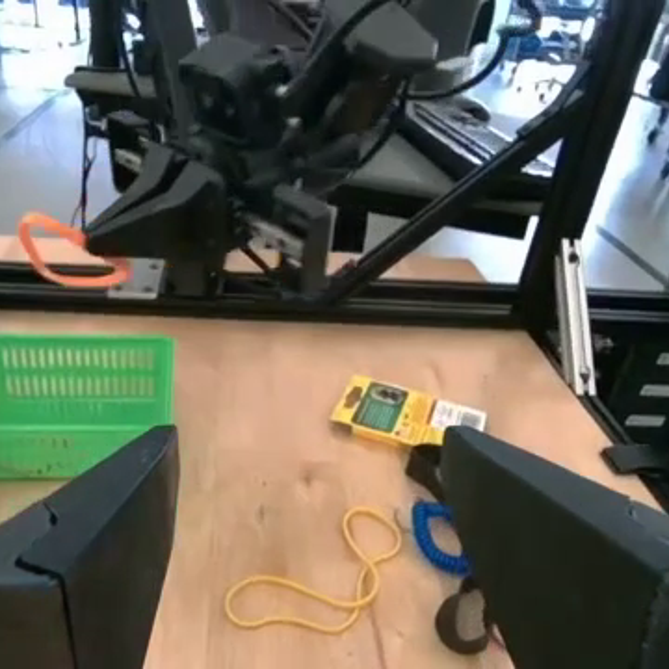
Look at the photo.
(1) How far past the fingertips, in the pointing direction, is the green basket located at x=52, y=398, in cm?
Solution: 34.5 centimeters.
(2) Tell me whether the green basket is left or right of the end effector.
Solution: From what I can see, left.
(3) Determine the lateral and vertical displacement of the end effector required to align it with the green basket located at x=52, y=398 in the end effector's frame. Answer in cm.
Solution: Shift 17.8 centimeters to the left and 15.5 centimeters down.
